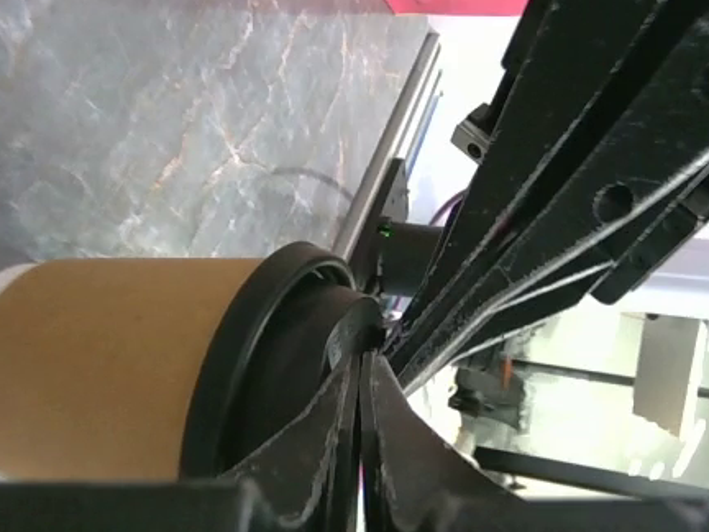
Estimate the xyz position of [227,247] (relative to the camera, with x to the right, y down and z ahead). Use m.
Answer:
(-0.062, -0.009, 0.313)

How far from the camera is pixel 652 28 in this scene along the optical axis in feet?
0.449

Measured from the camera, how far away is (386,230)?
20.79 inches

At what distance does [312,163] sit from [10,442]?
27.2cm

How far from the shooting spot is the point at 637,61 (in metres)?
0.141

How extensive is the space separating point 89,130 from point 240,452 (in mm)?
131

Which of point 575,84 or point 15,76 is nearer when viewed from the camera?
point 575,84

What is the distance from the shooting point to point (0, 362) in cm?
16.6

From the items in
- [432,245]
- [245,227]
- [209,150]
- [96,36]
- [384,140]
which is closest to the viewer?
[96,36]

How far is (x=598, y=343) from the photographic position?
4516 mm

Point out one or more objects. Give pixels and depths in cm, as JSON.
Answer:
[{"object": "lid", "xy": [242, 368], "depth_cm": 14.0}, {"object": "takeout coffee", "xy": [92, 368], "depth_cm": 15.5}]

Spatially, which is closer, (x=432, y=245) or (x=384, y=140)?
(x=432, y=245)

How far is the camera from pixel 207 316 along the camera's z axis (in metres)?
0.151

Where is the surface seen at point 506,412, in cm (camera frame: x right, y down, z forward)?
(101.8, 98.7, 428.0)

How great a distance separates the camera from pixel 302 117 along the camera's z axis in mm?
384

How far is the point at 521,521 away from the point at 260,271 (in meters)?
0.129

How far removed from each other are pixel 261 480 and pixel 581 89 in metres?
0.114

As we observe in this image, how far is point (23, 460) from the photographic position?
166 mm
